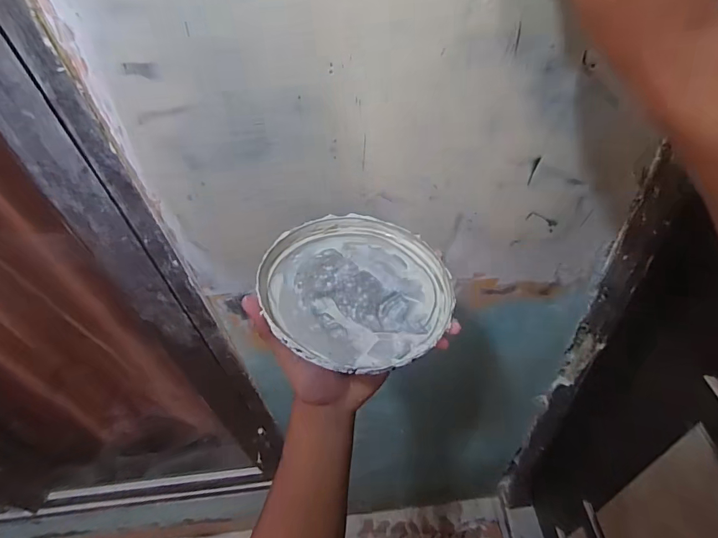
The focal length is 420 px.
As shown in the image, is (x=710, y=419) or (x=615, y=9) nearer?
(x=615, y=9)

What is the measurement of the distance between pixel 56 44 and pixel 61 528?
1.482 m

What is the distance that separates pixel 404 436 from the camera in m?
0.966

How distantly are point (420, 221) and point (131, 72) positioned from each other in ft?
1.091

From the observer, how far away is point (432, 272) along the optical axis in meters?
0.363

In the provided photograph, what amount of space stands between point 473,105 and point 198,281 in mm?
401

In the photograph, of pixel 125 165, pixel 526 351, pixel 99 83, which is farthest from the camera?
pixel 526 351

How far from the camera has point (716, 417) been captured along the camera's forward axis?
557 mm

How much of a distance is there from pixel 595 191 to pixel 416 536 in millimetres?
1248

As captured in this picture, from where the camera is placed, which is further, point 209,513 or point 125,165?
point 209,513

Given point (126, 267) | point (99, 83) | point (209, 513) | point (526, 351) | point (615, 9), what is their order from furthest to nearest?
point (209, 513) → point (526, 351) → point (126, 267) → point (99, 83) → point (615, 9)

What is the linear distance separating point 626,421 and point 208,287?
0.745 meters

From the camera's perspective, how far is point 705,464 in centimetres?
59.5

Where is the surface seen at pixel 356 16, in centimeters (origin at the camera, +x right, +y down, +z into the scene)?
(-0.2, -21.4, 35.7)

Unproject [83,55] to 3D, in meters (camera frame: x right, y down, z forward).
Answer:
(-0.233, -0.181, 0.357)

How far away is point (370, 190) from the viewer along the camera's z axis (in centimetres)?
48.3

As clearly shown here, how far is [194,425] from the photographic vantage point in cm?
157.0

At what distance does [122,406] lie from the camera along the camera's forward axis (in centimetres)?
150.8

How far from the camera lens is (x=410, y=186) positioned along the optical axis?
48.2 cm

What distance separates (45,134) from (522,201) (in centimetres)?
51.6

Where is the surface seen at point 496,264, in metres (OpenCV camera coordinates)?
(0.192, -0.006, 0.587)

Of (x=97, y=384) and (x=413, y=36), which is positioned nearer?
(x=413, y=36)

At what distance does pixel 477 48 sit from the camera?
1.247ft
